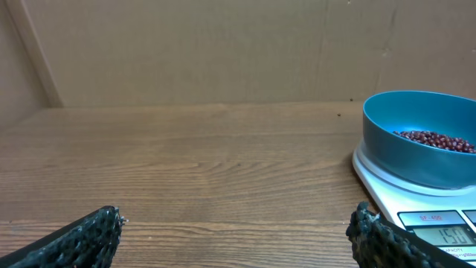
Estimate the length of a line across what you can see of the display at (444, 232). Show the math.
Real size ≈ 2.0 cm
Endpoints: (444, 226), (444, 245)
Size in the image = 245 − 226 = 19 px
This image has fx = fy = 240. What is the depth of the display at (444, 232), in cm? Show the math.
Distance = focal length × real size ÷ size in the image = 240 × 2.0 ÷ 19 = 25.3 cm
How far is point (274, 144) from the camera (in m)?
0.445
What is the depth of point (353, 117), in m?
0.519
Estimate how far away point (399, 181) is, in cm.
29.4
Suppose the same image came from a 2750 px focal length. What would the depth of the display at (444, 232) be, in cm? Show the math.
Distance = focal length × real size ÷ size in the image = 2750 × 2.0 ÷ 19 = 289.5 cm
